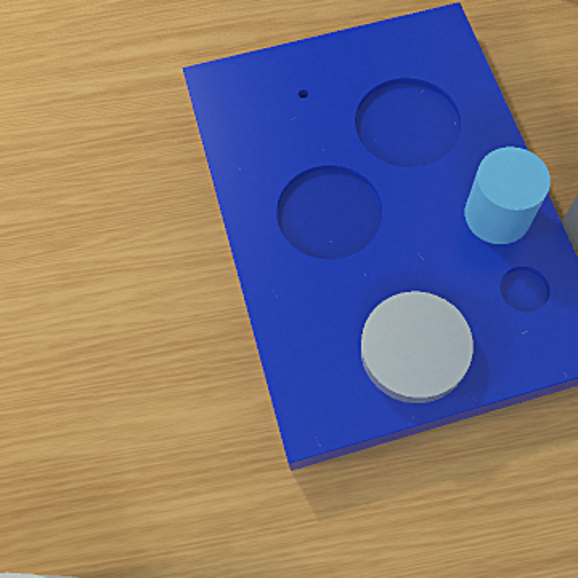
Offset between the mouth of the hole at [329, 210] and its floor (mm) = 4
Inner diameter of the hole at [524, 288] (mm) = 23
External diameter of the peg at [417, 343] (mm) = 48
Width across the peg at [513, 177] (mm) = 32
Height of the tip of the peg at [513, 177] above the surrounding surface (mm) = 34
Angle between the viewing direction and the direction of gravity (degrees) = 22
